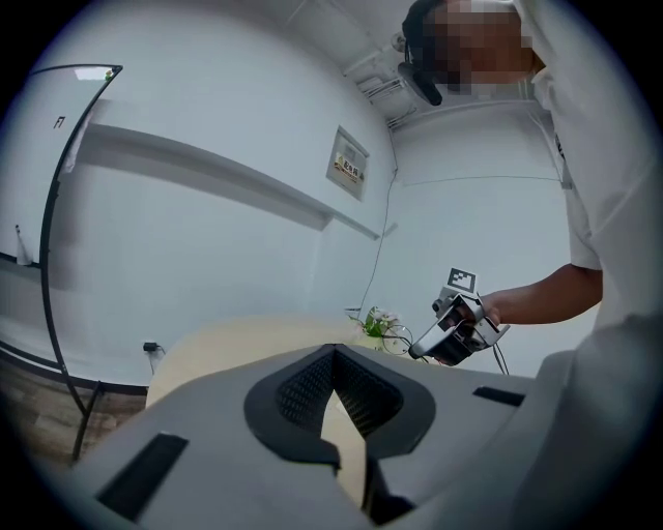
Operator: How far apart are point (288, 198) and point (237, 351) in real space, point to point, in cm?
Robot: 97 centimetres
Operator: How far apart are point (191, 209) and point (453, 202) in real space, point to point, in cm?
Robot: 200 centimetres
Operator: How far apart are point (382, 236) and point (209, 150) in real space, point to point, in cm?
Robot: 165 centimetres
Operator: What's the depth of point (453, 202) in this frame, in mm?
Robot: 1193 millimetres
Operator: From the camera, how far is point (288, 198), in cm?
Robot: 102 centimetres
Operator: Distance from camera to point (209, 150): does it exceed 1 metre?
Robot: no
